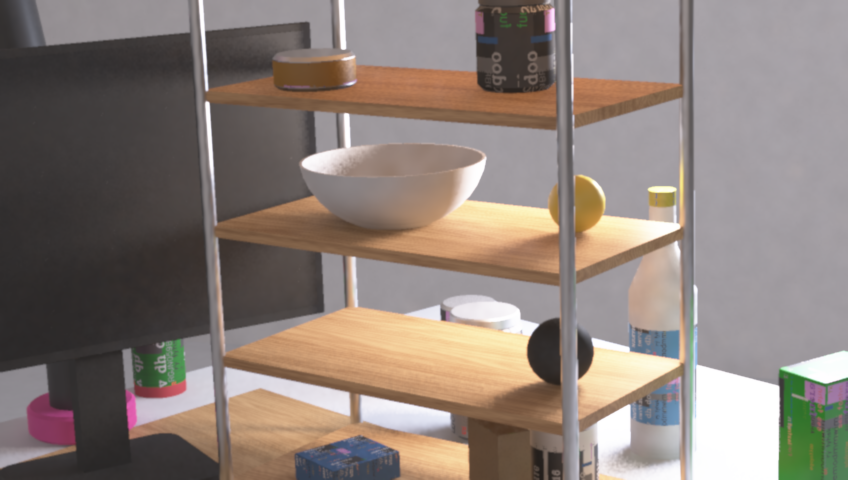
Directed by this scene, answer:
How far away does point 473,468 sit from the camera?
176.1 centimetres

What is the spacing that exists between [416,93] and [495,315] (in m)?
0.376

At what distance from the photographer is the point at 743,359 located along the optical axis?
5.126 metres

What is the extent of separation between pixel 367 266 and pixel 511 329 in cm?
350.9

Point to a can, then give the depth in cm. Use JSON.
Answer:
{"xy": [314, 70], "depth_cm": 170.6}

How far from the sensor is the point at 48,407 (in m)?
2.050

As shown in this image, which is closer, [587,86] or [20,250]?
[587,86]

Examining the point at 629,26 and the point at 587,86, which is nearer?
the point at 587,86

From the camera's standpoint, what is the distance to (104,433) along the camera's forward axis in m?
1.901

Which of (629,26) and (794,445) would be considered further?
(629,26)

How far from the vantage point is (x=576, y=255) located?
1599 mm

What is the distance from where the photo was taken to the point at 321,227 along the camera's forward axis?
1758 mm

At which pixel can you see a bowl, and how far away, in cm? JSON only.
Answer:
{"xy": [393, 193], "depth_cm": 167.7}

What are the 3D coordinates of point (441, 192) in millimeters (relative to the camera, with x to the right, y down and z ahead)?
(17, -47, 1694)

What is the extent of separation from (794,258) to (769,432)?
3.109 meters

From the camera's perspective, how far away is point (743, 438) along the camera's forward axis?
77.28 inches

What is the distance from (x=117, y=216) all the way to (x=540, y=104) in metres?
0.530

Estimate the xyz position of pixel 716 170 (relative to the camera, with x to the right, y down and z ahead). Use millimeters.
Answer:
(864, -205, 5023)

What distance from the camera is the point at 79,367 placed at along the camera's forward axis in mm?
1872
